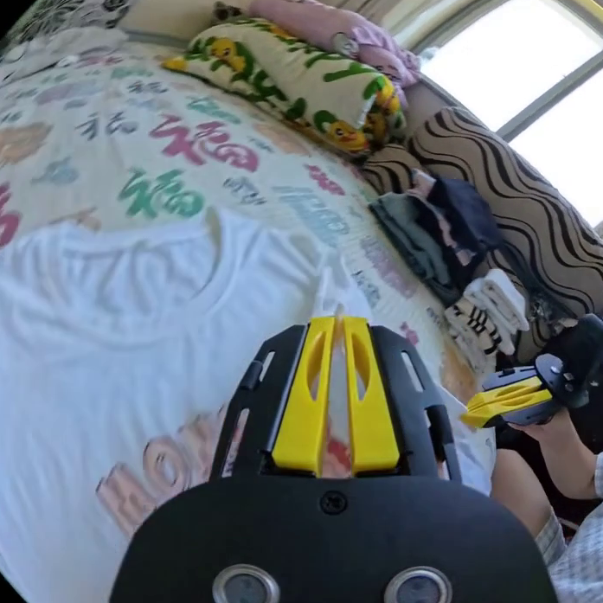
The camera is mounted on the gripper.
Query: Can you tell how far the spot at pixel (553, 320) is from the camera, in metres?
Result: Around 0.672 m.
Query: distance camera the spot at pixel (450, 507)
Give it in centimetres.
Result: Around 3.6 cm.
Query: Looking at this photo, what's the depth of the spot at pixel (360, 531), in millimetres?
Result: Around 36 mm.
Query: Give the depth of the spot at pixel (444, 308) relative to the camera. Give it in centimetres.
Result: Around 64.3 cm.
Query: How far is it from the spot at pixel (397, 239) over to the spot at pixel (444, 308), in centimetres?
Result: Around 25.2 cm.
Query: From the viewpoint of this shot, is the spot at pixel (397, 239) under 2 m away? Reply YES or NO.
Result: YES.
